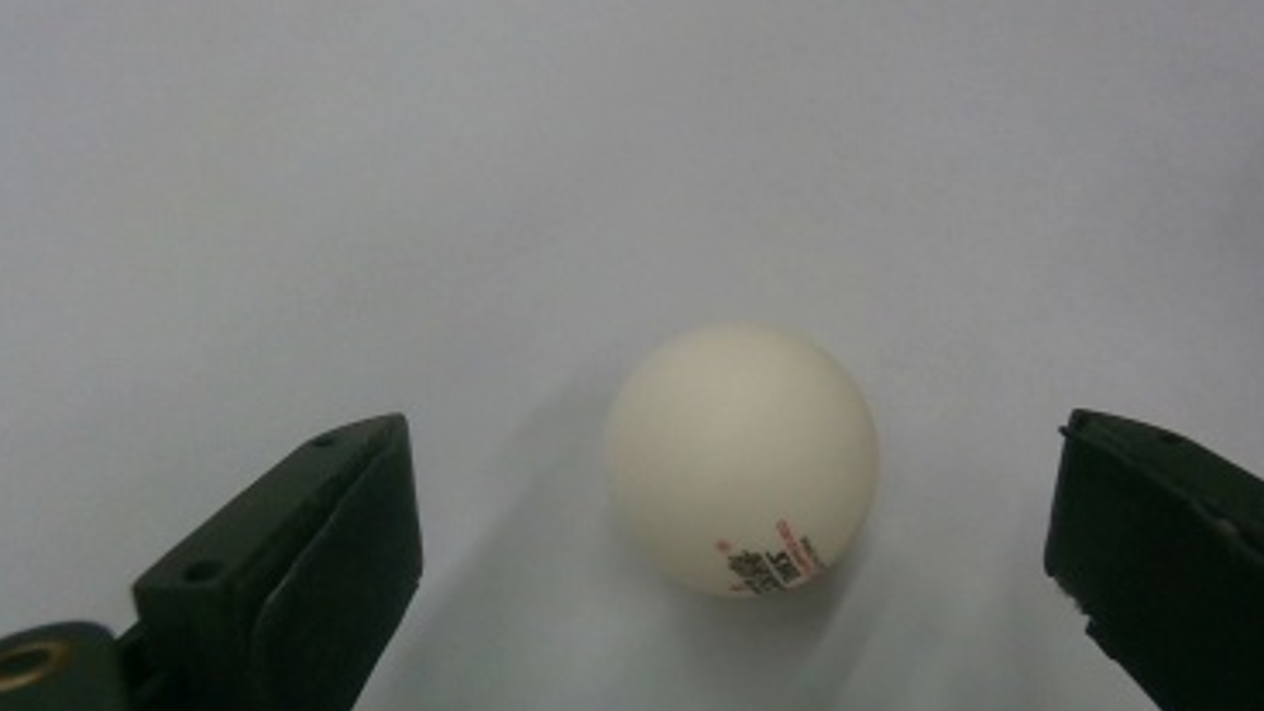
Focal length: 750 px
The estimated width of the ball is 37 millimeters.
